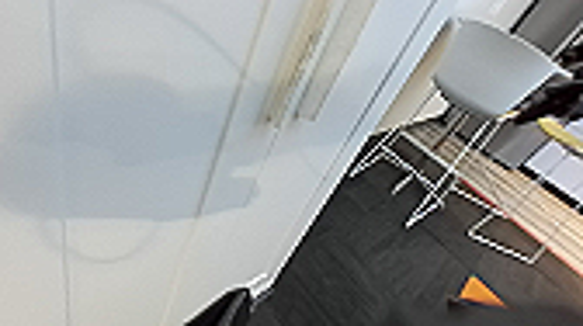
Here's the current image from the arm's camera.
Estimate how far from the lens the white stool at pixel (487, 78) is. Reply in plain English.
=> The white stool at pixel (487, 78) sits 1475 millimetres from the camera.
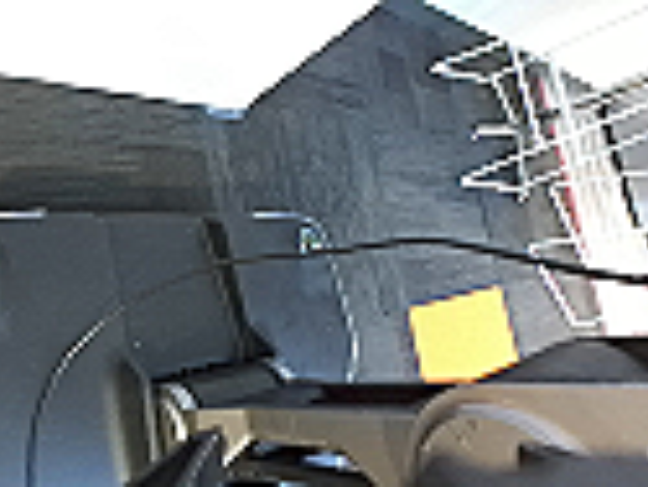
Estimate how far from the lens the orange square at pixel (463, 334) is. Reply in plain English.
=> The orange square at pixel (463, 334) sits 1668 millimetres from the camera.
